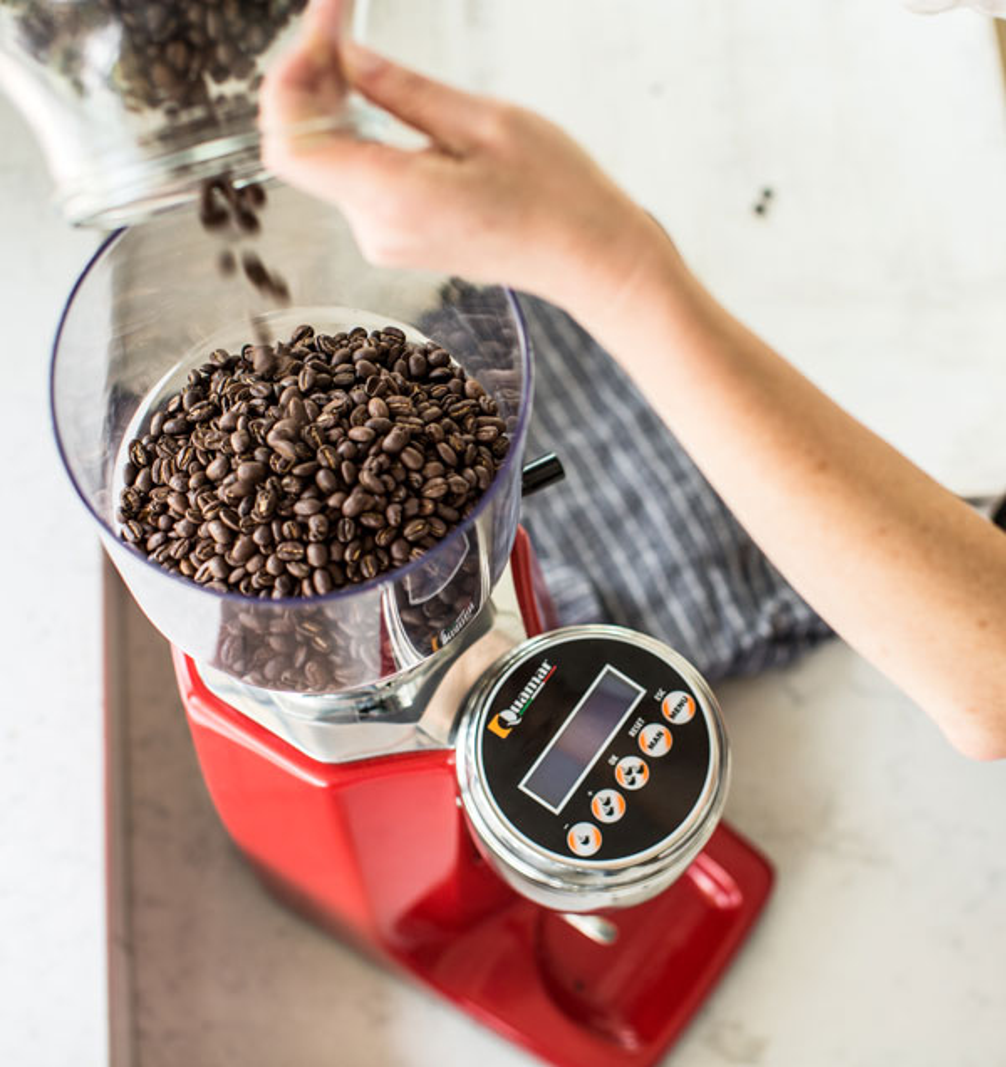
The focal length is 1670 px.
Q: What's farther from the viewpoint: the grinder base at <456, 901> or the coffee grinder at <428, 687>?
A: the grinder base
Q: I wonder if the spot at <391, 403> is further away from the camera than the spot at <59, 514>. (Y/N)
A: N
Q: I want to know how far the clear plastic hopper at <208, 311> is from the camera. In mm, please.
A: 719 millimeters
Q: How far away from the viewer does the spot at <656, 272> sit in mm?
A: 594 millimeters
